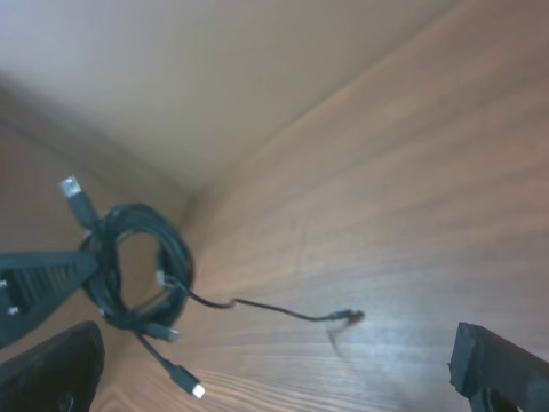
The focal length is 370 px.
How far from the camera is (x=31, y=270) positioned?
26.8 centimetres

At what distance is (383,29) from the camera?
0.57 meters

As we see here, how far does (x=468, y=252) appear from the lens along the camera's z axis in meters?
0.28

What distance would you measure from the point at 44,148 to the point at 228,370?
81.1cm

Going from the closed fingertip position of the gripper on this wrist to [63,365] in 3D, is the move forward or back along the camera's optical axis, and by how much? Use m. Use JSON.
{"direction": "back", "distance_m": 0.017}

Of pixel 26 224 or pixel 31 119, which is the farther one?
pixel 31 119

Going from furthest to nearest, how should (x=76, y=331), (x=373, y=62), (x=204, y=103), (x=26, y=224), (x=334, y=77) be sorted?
(x=26, y=224)
(x=204, y=103)
(x=334, y=77)
(x=373, y=62)
(x=76, y=331)

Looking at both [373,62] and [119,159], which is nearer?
[373,62]

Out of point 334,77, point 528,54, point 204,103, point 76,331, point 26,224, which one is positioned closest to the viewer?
point 76,331

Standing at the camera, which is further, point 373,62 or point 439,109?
point 373,62

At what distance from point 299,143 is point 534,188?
44.5cm

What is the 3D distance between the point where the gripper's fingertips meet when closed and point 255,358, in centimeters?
36.0

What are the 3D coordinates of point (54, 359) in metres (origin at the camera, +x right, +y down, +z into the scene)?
(-0.044, 0.031, 0.075)

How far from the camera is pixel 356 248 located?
386 millimetres

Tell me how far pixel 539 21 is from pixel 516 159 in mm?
166

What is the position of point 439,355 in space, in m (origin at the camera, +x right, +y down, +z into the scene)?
(0.115, 0.104, 0.254)

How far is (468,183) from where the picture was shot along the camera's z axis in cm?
31.3

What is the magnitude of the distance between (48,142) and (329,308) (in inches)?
36.00

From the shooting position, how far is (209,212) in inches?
34.86

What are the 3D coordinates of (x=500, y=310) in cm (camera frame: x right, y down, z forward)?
(14.7, 6.8, 23.7)

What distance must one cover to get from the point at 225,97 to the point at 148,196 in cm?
43.1

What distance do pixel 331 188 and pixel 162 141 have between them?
0.62m

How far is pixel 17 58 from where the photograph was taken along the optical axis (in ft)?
2.86

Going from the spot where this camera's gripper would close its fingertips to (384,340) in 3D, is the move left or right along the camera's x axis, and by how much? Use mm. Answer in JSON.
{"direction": "right", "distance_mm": 87}

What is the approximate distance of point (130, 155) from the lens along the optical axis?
107.3 centimetres

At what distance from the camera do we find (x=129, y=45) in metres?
0.74

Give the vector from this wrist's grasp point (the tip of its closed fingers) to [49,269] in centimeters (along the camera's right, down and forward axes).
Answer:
(-16.6, 1.2, 17.9)
